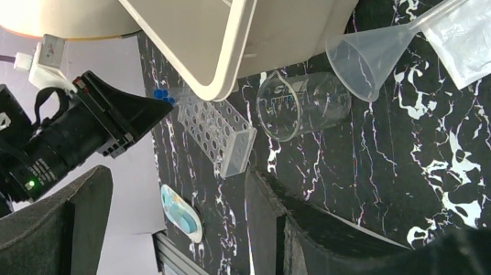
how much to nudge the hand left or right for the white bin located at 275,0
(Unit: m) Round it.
right 0.06

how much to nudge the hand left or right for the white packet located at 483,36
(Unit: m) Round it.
right 0.20

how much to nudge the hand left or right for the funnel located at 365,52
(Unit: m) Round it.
right 0.14

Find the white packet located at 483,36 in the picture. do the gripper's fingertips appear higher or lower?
lower

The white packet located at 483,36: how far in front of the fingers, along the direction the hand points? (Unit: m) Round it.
0.13

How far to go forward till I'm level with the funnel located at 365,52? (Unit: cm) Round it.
15

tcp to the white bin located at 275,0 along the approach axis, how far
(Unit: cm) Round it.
15

